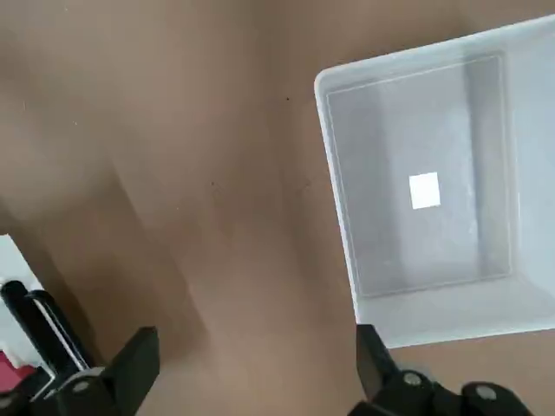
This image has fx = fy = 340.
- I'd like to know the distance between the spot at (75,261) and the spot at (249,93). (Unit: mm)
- around 372 mm
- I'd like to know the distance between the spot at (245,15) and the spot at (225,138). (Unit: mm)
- around 151 mm
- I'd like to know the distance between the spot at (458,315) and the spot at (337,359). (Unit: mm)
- around 197 mm
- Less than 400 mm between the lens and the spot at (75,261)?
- no
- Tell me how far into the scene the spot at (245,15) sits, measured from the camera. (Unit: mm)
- around 407 mm
